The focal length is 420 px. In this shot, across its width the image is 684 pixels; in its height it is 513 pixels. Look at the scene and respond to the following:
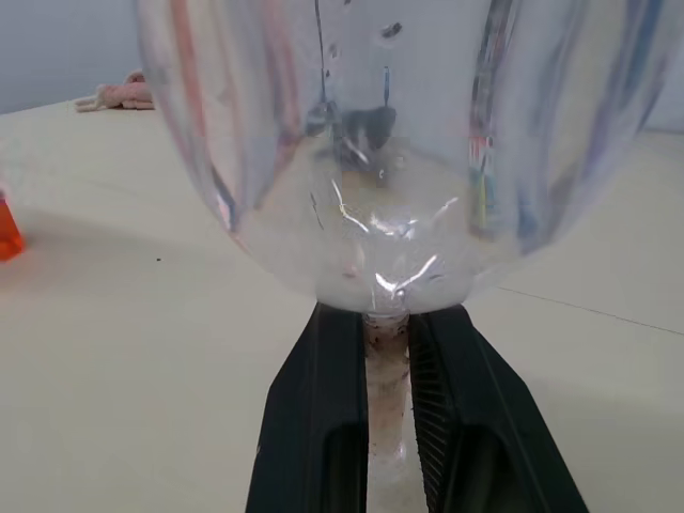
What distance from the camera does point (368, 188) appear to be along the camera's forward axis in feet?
0.216

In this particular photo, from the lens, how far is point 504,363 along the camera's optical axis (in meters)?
0.068

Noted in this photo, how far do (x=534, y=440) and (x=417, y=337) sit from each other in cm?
2.3

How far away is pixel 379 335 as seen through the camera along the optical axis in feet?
0.253

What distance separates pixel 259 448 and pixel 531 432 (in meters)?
0.039

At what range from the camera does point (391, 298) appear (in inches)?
2.68

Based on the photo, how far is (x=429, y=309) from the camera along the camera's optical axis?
7.0 centimetres

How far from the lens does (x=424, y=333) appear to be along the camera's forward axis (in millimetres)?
71

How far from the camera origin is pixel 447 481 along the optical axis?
0.063m

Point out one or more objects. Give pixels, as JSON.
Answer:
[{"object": "stem", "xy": [387, 410]}, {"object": "wine glass", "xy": [374, 150]}]

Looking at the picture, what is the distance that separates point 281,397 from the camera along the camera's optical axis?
6.4cm

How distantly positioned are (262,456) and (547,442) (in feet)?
0.133

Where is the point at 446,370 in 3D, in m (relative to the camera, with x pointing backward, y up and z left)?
(-0.065, -0.018, -0.017)

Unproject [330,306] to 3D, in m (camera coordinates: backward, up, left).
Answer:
(-0.076, -0.009, 0.001)
